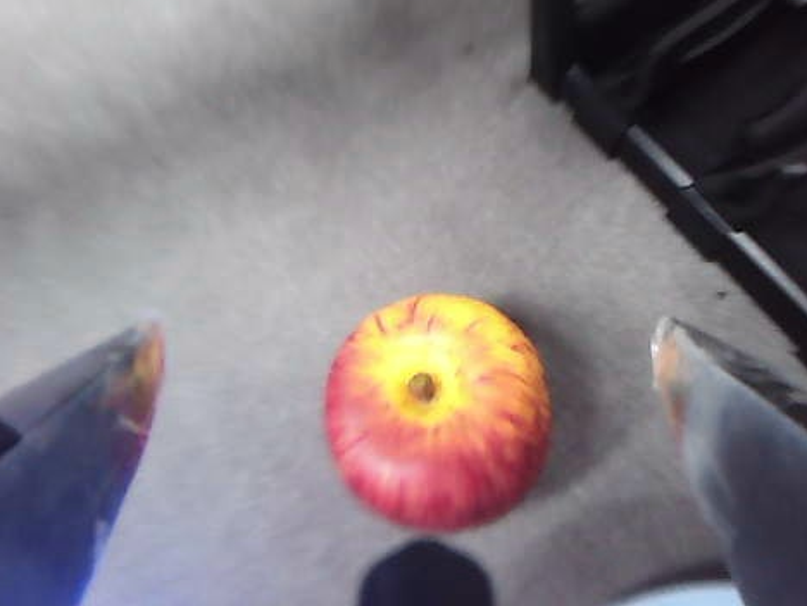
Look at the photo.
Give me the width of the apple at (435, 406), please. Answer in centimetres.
around 6.6 centimetres
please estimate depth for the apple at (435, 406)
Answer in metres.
around 0.221 metres
